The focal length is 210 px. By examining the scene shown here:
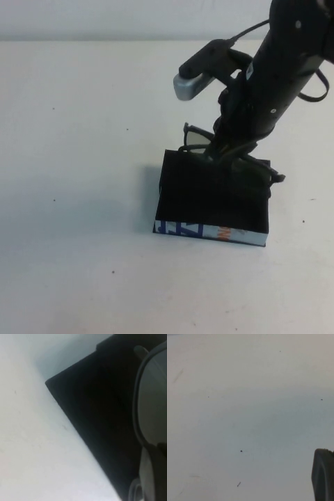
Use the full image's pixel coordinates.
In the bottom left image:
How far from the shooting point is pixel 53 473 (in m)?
0.26

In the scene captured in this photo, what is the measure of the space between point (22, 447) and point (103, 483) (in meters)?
0.11

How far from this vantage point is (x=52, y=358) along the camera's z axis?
247mm

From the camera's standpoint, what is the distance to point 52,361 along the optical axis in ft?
0.81

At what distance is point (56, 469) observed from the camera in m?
0.26

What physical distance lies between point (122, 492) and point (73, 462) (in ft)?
0.23

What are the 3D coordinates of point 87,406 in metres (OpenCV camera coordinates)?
(0.005, -0.013, 0.250)

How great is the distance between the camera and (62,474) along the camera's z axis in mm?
260

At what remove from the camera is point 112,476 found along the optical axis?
0.842ft

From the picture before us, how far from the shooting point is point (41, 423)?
0.26m

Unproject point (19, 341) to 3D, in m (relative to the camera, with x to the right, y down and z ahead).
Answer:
(-0.074, -0.087, 0.246)

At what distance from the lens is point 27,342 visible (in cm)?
24.6

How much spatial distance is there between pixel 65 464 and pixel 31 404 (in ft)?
0.27

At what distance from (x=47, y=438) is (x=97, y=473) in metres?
0.07

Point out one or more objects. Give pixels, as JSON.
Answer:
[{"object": "black case", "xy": [104, 414]}, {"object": "greyish lens", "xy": [156, 403]}]
